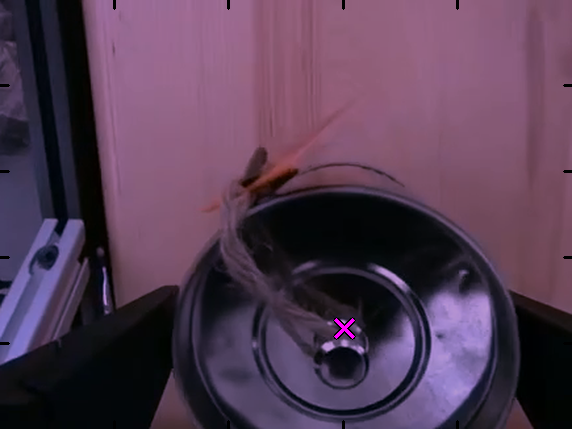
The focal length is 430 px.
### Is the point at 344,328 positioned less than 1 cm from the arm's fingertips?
No

